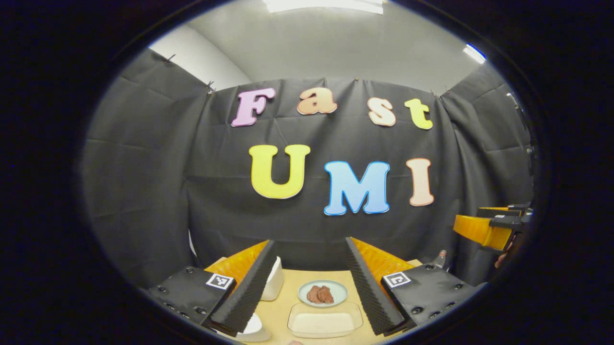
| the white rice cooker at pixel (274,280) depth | 19.3 inches |
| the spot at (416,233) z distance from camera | 27.9 inches |
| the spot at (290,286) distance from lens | 22.5 inches |
